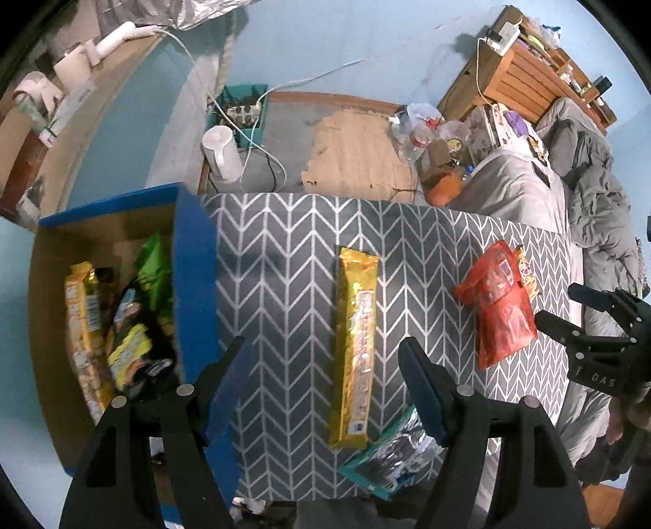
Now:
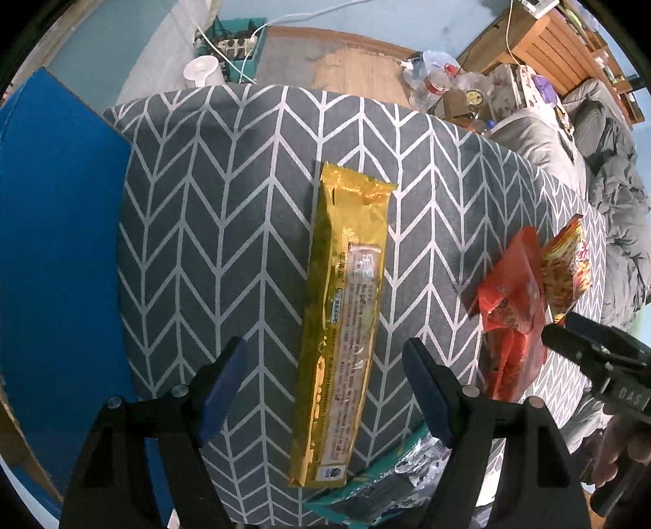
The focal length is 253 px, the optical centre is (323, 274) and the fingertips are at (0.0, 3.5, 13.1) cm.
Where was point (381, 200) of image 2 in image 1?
[373, 265]
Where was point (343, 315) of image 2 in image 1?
[357, 325]
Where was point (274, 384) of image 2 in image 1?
[319, 373]
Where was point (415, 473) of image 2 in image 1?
[415, 437]
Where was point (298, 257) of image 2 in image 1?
[330, 299]
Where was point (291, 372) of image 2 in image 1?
[329, 364]
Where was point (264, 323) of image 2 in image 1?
[314, 336]
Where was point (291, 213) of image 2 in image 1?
[325, 275]
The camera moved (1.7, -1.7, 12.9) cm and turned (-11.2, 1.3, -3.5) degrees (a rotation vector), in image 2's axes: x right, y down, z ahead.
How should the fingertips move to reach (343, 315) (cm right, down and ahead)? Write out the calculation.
Match in image 1: (357, 325)
Lens distortion: small
With the camera's turn undone = (357, 325) rotated by (11.2, -1.3, 3.5) degrees = (349, 277)
Shift in y = 277 - 315 = -38 px
Pixels from centre = 277 - 274 = 3 px
Depth = (focal length × move down - pixels from centre × move ahead) / shift = (253 × (-1.7) - 3 × 12.9) / (-38) = (-430.1 - 38.7) / (-38) = -468.8 / (-38) = 12.3 cm
Right of the camera = (x - centre x) × depth / focal length = (343 - 323) × 12.3 / 253 = 1.0 cm
Down from the camera = (y - centre y) × depth / focal length = (315 - 274) × 12.3 / 253 = 2.0 cm
From the fingertips = (right, down, depth) - fingertips = (1.0, 2.0, 12.3) - (0.0, 3.5, 13.1) = (1.0, -1.5, -0.8) cm
Between the fingers? maybe
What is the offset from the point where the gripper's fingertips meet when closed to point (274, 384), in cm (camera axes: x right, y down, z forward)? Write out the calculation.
Match in image 1: (319, 373)
Lens distortion: small
With the camera's turn undone = (319, 373) rotated by (11.2, -1.3, 3.5) degrees = (309, 319)
Shift in y = 319 - 384 = -65 px
Pixels from centre = 319 - 274 = 45 px
Depth = (focal length × move down - pixels from centre × move ahead) / shift = (253 × (-1.7) - 45 × 12.9) / (-65) = (-430.1 - 580.5) / (-65) = -1010.6 / (-65) = 15.5 cm
Right of the camera ≈ -3.3 cm
Down from the camera ≈ 7.4 cm
From the fingertips = (right, down, depth) - fingertips = (-3.3, 7.4, 15.5) - (0.0, 3.5, 13.1) = (-3.3, 3.9, 2.4) cm
Between the fingers? no
